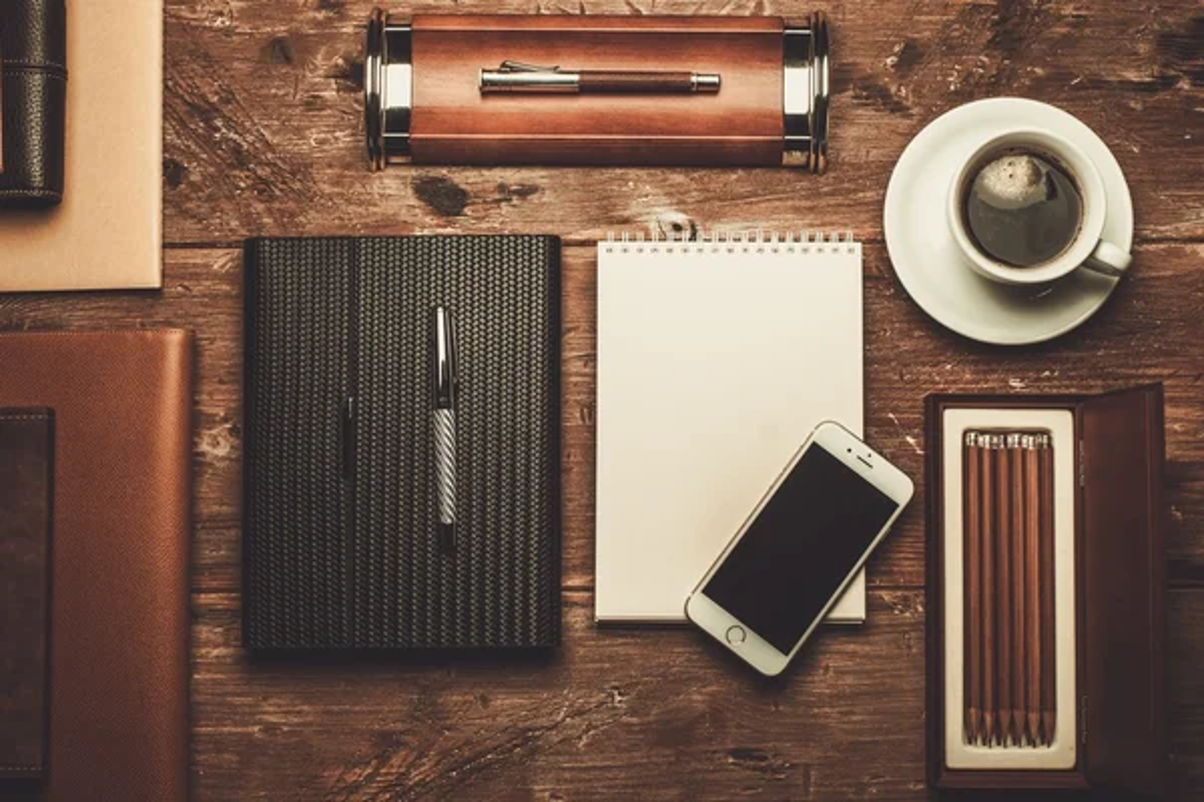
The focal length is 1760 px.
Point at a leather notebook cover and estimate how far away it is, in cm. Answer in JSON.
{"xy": [384, 446], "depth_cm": 99.0}
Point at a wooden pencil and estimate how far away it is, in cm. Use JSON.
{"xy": [1032, 592], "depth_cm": 97.9}
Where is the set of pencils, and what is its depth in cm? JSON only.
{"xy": [1008, 588], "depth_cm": 97.9}
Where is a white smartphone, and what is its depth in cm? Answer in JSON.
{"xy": [799, 548], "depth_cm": 98.3}
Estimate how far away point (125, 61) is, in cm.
100.2
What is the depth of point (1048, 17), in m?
1.017
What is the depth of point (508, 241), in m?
0.993
